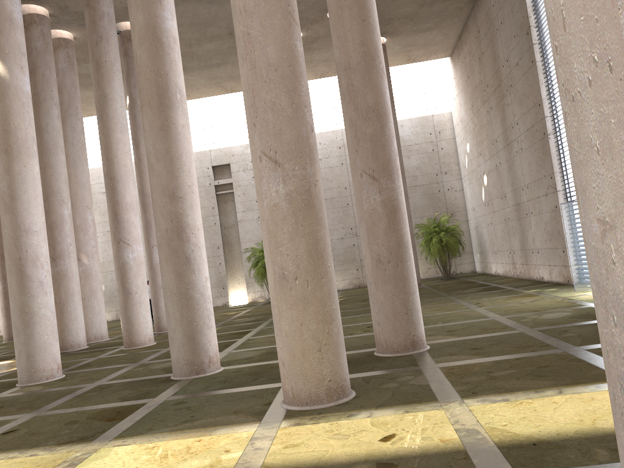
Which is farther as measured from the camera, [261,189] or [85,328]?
[85,328]

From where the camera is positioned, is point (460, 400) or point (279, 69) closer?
point (460, 400)

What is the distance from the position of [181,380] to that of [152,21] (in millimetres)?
6009

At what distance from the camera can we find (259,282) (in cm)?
2550

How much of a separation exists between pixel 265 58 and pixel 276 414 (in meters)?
3.98

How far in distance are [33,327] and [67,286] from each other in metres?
5.81

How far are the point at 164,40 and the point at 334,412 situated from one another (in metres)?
6.81

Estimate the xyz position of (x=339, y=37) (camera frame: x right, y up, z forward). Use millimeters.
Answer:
(446, 3160, 8690)

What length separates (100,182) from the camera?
28.9 meters

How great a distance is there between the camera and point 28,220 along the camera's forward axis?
10.7 metres

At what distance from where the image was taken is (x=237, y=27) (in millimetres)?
6358

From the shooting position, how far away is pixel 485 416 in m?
4.86

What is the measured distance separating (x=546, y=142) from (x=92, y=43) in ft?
42.4

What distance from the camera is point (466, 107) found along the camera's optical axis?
2417 cm

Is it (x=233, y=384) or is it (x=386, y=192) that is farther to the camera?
(x=386, y=192)

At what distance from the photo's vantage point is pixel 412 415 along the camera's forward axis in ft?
17.1

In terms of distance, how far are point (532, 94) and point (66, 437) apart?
14.9 meters

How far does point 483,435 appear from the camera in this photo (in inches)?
173

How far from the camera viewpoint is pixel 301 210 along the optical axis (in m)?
6.08

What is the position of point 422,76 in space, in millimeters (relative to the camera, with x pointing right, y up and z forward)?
(5660, 8062, 27657)

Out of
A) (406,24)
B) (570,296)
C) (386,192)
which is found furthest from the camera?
(406,24)

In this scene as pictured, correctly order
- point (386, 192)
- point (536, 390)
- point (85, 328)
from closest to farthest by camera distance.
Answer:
point (536, 390)
point (386, 192)
point (85, 328)

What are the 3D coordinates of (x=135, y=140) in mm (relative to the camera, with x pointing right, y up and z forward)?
(-5938, 3148, 18189)
